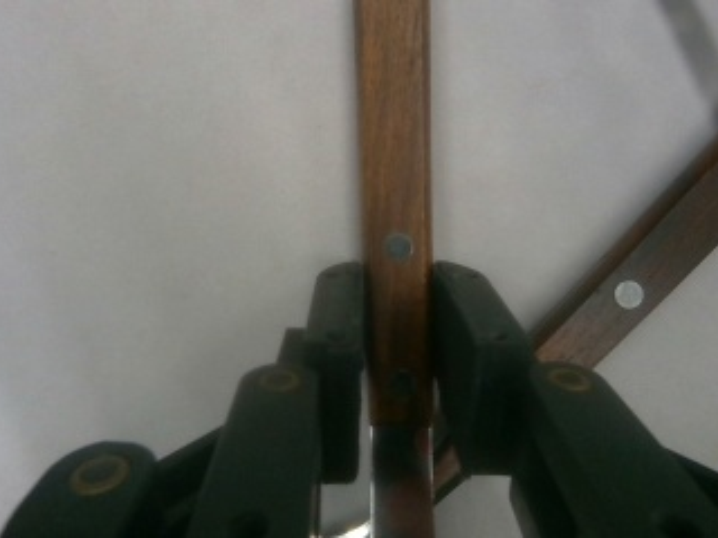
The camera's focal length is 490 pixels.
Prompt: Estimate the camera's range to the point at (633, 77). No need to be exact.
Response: 4 inches

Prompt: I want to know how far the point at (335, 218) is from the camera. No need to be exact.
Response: 4 inches

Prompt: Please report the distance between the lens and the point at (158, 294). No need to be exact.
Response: 4 inches

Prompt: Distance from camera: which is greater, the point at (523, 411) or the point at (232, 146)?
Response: The point at (232, 146)

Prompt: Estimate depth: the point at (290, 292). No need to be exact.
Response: 4 inches

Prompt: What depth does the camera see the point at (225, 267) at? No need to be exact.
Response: 4 inches

